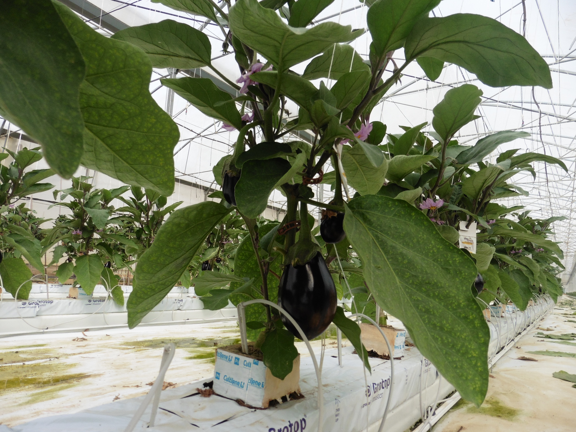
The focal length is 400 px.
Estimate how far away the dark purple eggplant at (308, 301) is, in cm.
61.5
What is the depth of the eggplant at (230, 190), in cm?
61.0
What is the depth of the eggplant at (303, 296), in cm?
61.5
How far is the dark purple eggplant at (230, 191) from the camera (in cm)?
61.0
